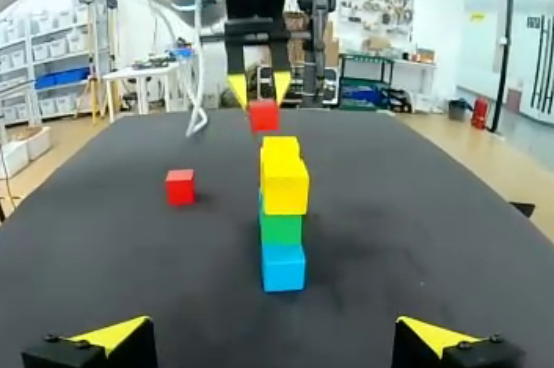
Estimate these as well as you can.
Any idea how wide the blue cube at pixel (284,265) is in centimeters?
3 centimeters
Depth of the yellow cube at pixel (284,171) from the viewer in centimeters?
23 centimeters
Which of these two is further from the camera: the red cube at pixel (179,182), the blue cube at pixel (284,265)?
the red cube
